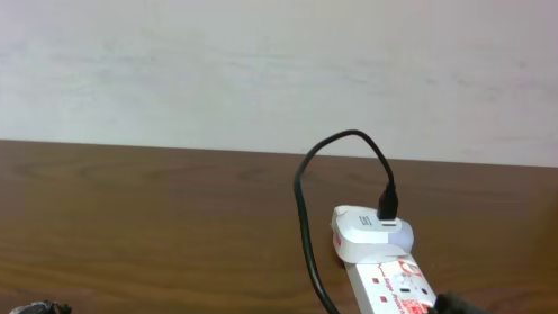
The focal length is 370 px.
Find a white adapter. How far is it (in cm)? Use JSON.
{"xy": [371, 241], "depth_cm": 33.1}
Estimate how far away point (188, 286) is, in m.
0.34
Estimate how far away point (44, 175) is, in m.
0.52
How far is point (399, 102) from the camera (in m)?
0.58
